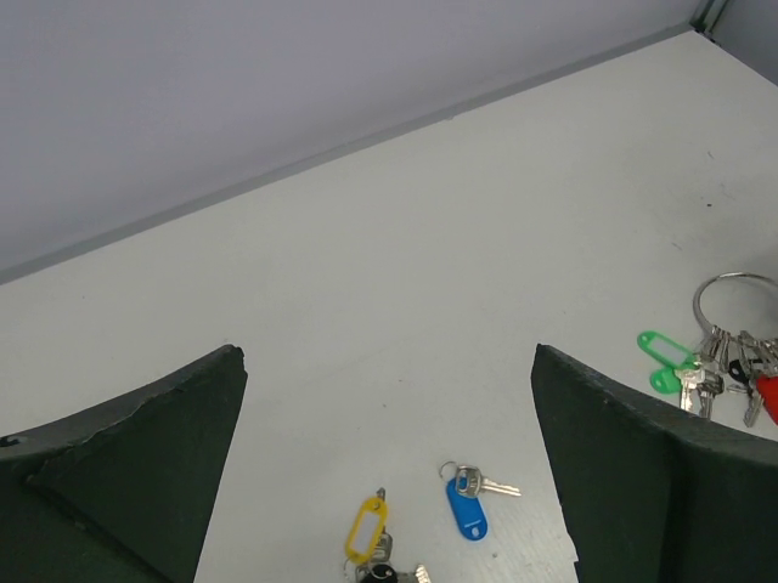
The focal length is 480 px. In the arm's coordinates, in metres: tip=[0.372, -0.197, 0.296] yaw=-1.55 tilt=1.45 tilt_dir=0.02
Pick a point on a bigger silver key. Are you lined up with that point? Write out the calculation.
Bigger silver key: at (471, 482)
Spot straight below the gripper: (402, 504)
Gap right in the image ≈ 0.055 m
Gap up in the image ≈ 0.016 m
Image right, in the arm's axes = (cos(yaw), sin(yaw)) = (cos(-1.55), sin(-1.55)) = (0.021, -1.000)
Image up, in the arm's axes = (-sin(yaw), cos(yaw)) = (1.000, 0.021)
Move = gap right × image right + gap up × image up = 0.055 × (0.021, -1.000) + 0.016 × (1.000, 0.021) = (0.017, -0.055) m
Goal = tip + move = (0.372, -0.197) + (0.017, -0.055) = (0.389, -0.252) m
Distance to move = √(0.017² + (-0.055)²) = 0.058 m
Lined up (within 0.02 m)? 0.058 ≥ 0.02, so no
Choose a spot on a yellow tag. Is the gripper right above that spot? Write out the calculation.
Yellow tag: at (371, 519)
Spot straight below the gripper: (402, 504)
Gap right in the image ≈ -0.024 m
Gap up in the image ≈ -0.011 m
Image right, in the arm's axes = (cos(yaw), sin(yaw)) = (cos(-1.55), sin(-1.55)) = (0.021, -1.000)
Image up, in the arm's axes = (-sin(yaw), cos(yaw)) = (1.000, 0.021)
Move = gap right × image right + gap up × image up = -0.024 × (0.021, -1.000) + (-0.011) × (1.000, 0.021) = (-0.012, 0.024) m
Goal = tip + move = (0.372, -0.197) + (-0.012, 0.024) = (0.360, -0.173) m
Distance to move = √((-0.012)² + 0.024²) = 0.027 m
Lined up (within 0.02 m)? 0.027 ≥ 0.02, so no
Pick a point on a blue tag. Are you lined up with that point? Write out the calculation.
Blue tag: at (468, 513)
Spot straight below the gripper: (402, 504)
Gap right in the image ≈ 0.052 m
Gap up in the image ≈ -0.006 m
Image right, in the arm's axes = (cos(yaw), sin(yaw)) = (cos(-1.55), sin(-1.55)) = (0.021, -1.000)
Image up, in the arm's axes = (-sin(yaw), cos(yaw)) = (1.000, 0.021)
Move = gap right × image right + gap up × image up = 0.052 × (0.021, -1.000) + (-0.006) × (1.000, 0.021) = (-0.005, -0.052) m
Goal = tip + move = (0.372, -0.197) + (-0.005, -0.052) = (0.367, -0.249) m
Distance to move = √((-0.005)² + (-0.052)²) = 0.052 m
Lined up (within 0.02 m)? 0.052 ≥ 0.02, so no
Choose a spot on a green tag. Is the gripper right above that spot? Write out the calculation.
Green tag: at (665, 351)
Spot straight below the gripper: (402, 504)
Gap right in the image ≈ 0.242 m
Gap up in the image ≈ 0.130 m
Image right, in the arm's axes = (cos(yaw), sin(yaw)) = (cos(-1.55), sin(-1.55)) = (0.021, -1.000)
Image up, in the arm's axes = (-sin(yaw), cos(yaw)) = (1.000, 0.021)
Move = gap right × image right + gap up × image up = 0.242 × (0.021, -1.000) + 0.130 × (1.000, 0.021) = (0.135, -0.239) m
Goal = tip + move = (0.372, -0.197) + (0.135, -0.239) = (0.507, -0.436) m
Distance to move = √(0.135² + (-0.239)²) = 0.274 m
Lined up (within 0.02 m)? 0.274 ≥ 0.02, so no
